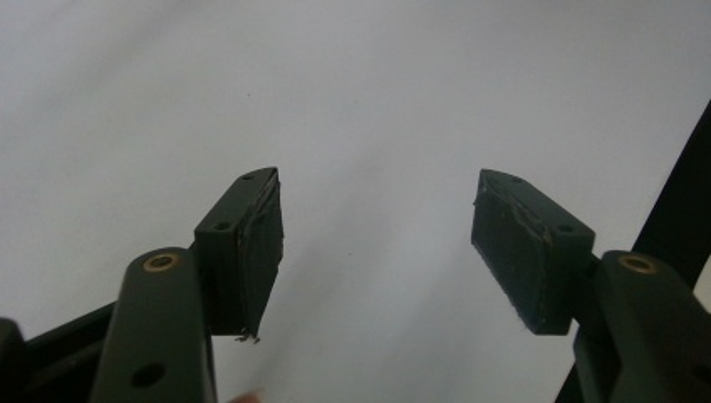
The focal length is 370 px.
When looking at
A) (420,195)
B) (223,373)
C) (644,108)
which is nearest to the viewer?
(223,373)

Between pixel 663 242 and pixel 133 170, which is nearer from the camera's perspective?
pixel 133 170

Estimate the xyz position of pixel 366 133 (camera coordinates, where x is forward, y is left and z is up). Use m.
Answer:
(0.171, -0.005, 0.032)

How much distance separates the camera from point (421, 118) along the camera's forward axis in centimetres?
17.7

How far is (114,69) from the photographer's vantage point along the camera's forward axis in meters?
0.164

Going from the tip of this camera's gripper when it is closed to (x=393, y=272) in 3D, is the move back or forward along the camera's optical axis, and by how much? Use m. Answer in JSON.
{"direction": "forward", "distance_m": 0.046}

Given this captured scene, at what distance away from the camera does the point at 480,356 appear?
149mm

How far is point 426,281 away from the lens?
0.155 m

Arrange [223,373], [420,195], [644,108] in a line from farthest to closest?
[644,108] → [420,195] → [223,373]

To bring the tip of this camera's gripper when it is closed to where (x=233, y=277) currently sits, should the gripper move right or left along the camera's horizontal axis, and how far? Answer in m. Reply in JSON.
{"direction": "left", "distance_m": 0.030}

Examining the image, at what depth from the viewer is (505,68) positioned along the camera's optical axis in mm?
192

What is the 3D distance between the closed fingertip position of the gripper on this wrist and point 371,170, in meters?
0.059

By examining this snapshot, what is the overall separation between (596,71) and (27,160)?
0.277 meters

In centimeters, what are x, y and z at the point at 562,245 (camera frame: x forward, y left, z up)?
(7.1, -4.1, -0.9)

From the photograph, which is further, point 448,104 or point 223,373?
point 448,104

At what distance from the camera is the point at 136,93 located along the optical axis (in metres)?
0.162

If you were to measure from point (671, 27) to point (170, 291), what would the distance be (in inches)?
11.51

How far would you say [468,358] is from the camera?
0.148m

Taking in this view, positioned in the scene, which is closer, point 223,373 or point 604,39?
point 223,373

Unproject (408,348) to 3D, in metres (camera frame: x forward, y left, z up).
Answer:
(0.146, -0.021, -0.059)

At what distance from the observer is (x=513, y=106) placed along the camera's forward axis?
185 millimetres

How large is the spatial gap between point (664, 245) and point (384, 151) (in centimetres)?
14.4

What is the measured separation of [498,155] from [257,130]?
115 mm

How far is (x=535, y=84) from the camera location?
191mm

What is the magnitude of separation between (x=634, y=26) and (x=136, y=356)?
282 millimetres

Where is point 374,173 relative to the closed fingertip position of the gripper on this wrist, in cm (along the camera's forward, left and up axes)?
(5.8, -0.4, 0.8)

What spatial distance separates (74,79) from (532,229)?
192 mm
